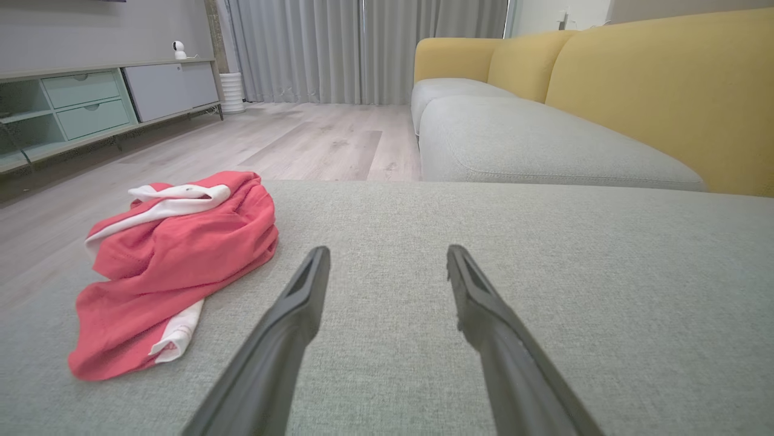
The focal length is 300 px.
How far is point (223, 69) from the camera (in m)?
2.752
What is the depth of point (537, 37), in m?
1.609
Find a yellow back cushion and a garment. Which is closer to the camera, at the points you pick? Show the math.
Yellow back cushion: at (667, 79), depth ≈ 74.6 cm
Garment: at (173, 249), depth ≈ 19.9 cm
Depths: 19.9 < 74.6
Closer: garment
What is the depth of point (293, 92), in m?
3.478
